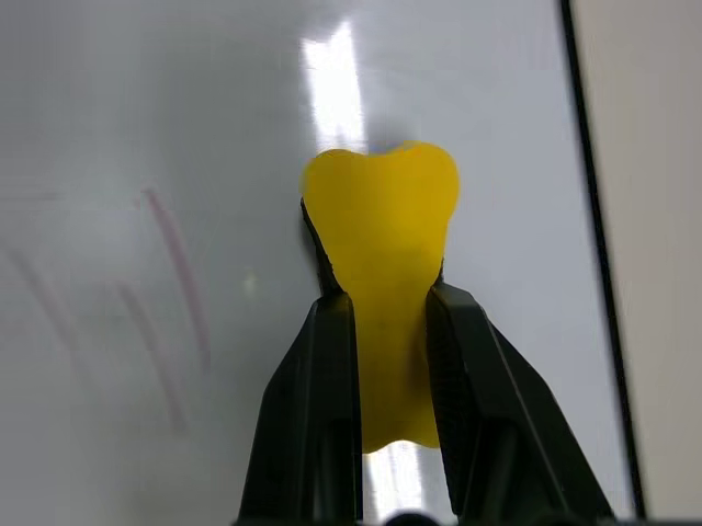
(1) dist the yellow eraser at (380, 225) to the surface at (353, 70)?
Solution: 48 mm
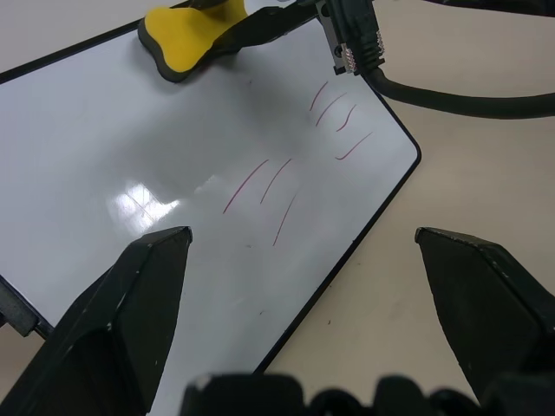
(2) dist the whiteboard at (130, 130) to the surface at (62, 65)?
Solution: 48 mm
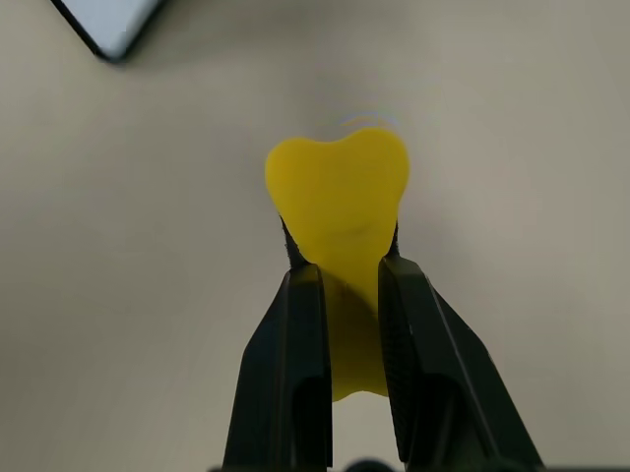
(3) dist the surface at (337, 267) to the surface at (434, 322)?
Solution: 30 mm
